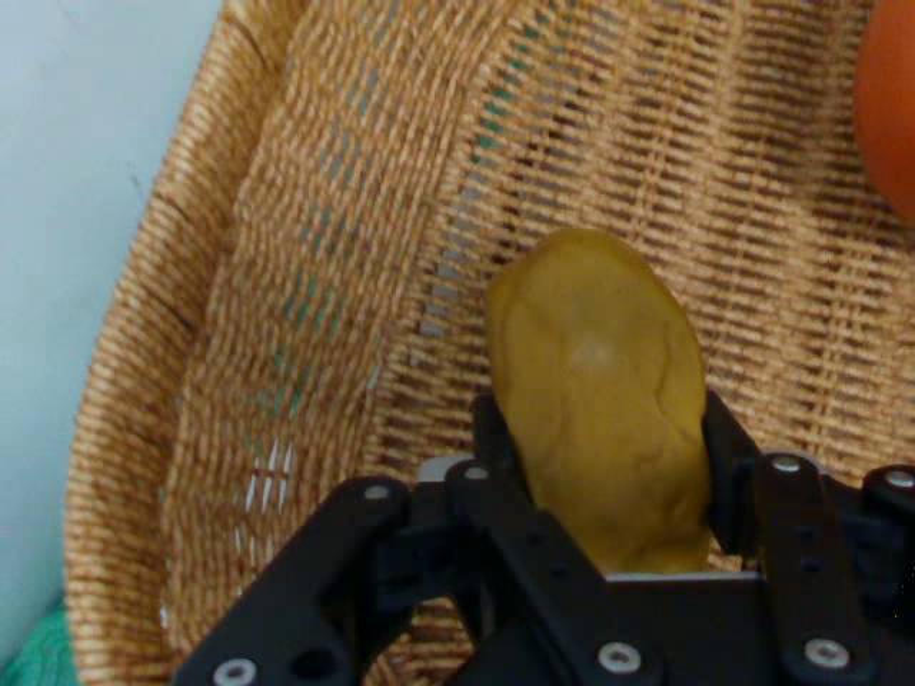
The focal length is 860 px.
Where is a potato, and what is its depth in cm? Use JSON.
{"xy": [601, 393], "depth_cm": 16.8}
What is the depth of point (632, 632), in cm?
9.7
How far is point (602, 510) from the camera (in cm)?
16.3
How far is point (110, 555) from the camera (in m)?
0.18
